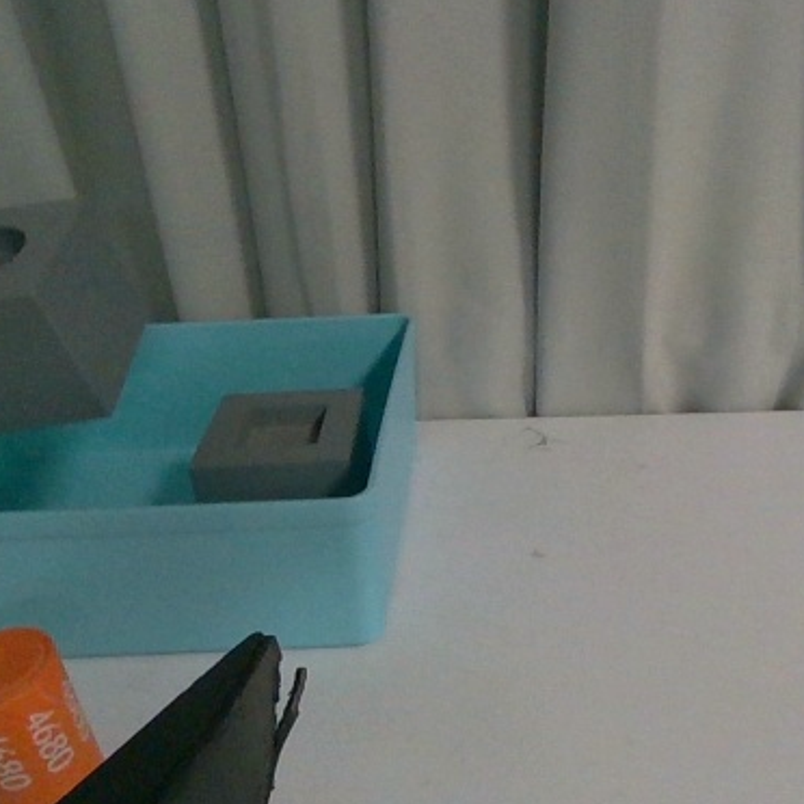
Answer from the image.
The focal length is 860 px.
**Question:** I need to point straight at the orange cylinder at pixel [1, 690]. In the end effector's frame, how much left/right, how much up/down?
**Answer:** You'd move 0.222 m to the left and 0.190 m down.

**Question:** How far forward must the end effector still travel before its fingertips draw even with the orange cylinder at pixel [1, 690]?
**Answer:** I'd say 0.175 m.

